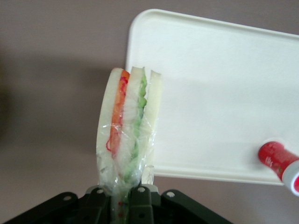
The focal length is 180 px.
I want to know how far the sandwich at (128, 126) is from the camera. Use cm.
14.3 centimetres
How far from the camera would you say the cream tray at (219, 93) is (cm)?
30.2 centimetres
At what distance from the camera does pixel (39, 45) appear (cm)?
26.3 centimetres
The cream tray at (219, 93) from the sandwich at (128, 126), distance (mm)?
213 millimetres
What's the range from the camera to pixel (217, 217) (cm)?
9.1 centimetres
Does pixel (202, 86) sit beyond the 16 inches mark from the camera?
no
